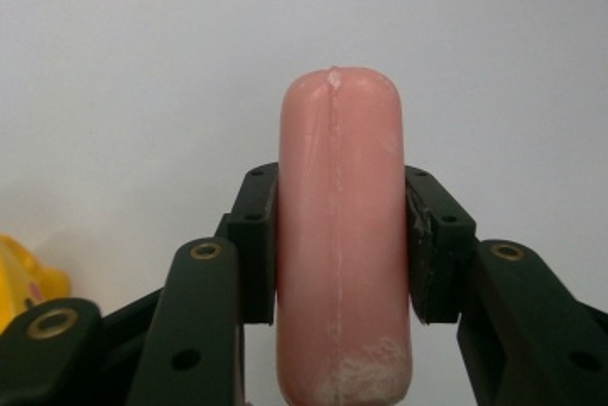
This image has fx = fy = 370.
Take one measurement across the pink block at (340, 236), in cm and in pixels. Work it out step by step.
True span ≈ 2.6 cm
Edge pixels: (279, 236), (404, 236)
Span in the image = 404 − 279 = 125 px
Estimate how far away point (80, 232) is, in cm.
21.3
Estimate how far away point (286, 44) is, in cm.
26.2
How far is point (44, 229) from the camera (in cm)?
21.4
